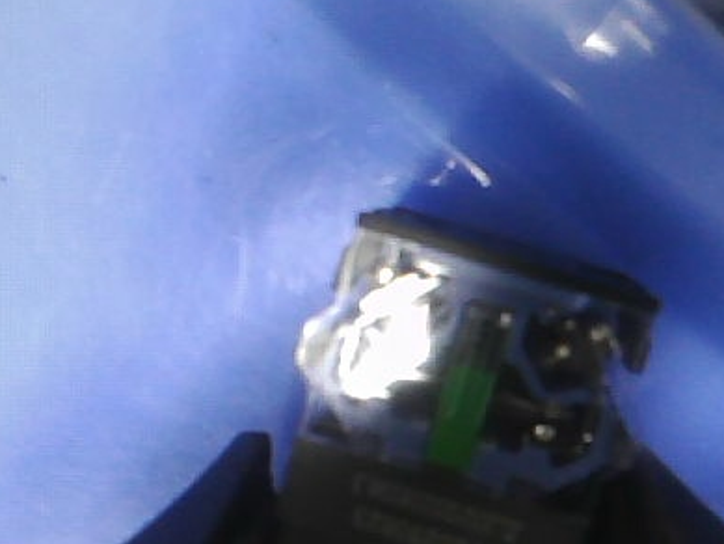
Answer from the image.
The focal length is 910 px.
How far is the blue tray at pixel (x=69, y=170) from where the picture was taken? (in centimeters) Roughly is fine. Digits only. 13
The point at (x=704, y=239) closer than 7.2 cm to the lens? no
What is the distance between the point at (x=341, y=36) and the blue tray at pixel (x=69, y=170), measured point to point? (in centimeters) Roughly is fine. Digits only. 4
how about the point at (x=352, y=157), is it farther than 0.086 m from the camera yes
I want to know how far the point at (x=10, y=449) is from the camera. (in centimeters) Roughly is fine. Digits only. 14
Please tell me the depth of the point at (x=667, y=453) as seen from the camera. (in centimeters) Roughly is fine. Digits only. 12
